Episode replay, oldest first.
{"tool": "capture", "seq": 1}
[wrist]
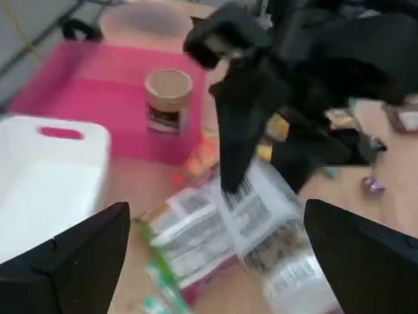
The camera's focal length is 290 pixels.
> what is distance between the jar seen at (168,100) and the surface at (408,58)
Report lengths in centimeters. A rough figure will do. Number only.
24
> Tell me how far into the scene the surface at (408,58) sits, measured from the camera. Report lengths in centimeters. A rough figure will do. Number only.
18
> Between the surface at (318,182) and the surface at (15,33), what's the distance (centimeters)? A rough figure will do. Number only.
233
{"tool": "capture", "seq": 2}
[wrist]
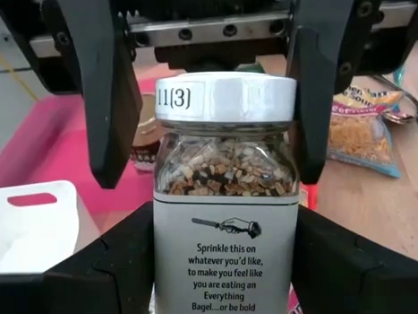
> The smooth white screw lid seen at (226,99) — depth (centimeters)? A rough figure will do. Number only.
8
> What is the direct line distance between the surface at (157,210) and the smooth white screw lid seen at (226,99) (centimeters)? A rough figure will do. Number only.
4
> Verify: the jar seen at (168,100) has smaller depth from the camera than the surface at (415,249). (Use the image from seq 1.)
Nope.
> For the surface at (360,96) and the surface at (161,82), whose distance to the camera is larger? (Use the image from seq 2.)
surface at (360,96)
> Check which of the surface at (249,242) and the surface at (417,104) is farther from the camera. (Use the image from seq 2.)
surface at (417,104)
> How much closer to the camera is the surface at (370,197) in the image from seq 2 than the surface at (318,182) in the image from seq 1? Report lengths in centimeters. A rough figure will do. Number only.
12
